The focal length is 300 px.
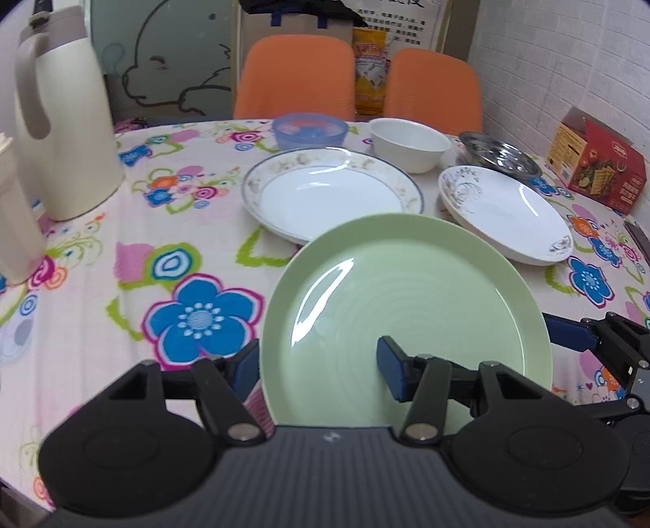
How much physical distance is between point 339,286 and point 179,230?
7.05 inches

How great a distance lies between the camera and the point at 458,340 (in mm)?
164

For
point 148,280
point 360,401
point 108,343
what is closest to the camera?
point 360,401

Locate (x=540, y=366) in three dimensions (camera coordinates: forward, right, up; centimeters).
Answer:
(14.2, 12.2, -5.8)

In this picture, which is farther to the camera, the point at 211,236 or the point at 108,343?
the point at 211,236

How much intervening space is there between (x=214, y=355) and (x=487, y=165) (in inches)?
15.56

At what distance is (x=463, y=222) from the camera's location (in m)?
0.268

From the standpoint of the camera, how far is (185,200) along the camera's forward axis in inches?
11.36

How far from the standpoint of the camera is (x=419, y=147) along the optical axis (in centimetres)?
39.9

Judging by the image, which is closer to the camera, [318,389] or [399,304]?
[318,389]

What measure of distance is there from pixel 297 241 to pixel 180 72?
144.4cm

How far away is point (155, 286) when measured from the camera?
0.208m

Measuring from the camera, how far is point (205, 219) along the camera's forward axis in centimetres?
27.0

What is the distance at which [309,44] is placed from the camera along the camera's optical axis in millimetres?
712

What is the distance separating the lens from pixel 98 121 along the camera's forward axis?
23.0 cm

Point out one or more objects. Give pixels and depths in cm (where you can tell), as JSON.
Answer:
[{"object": "blue bowl", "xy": [311, 130]}, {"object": "green plate", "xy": [406, 293], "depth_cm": 17.7}, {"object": "cream thermos jug", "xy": [61, 122]}, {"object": "red carton", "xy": [597, 163]}, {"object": "white bowl", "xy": [408, 144]}, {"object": "steel dish", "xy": [500, 156], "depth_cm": 41.4}]

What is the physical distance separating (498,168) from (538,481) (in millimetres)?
406

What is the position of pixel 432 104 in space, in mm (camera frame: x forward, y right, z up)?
(848, 318, 540)
